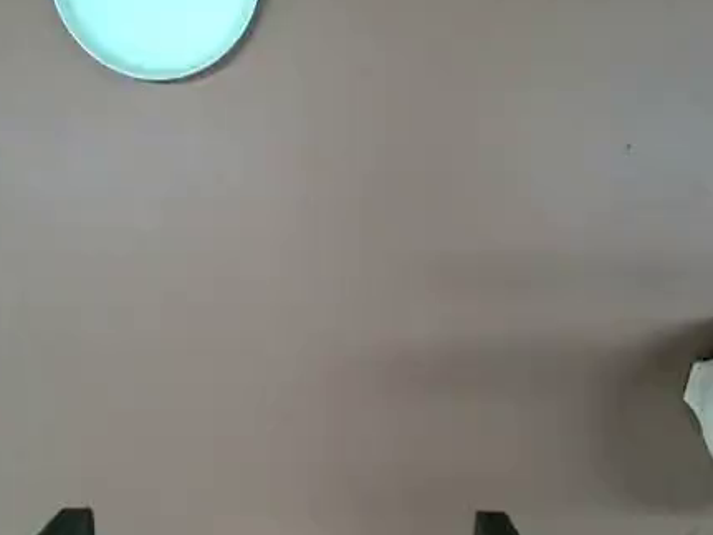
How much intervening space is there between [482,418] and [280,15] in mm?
422

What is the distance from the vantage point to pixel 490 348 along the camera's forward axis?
62.4 cm

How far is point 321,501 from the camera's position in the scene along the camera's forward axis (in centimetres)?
63.2

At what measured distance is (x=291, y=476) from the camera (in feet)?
2.062

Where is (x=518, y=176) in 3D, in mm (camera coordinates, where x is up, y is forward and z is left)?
(83, 609, -149)

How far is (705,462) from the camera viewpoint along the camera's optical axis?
2.110 ft

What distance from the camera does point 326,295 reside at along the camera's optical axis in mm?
613

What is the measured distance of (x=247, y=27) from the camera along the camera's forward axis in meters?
0.585

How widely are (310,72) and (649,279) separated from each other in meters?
0.372

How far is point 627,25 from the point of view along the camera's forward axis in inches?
23.65

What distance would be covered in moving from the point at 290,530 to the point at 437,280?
0.293 meters

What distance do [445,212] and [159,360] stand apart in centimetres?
30.9

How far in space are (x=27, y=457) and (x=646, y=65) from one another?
701mm

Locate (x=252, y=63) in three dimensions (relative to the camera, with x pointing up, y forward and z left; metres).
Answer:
(0.184, 0.590, 0.095)

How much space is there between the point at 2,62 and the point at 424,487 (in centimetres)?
56.9

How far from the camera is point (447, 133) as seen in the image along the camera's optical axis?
60.3 cm

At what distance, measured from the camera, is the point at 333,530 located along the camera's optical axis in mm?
636

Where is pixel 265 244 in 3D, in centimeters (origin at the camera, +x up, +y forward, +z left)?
(2.1, 60.6, 8.7)
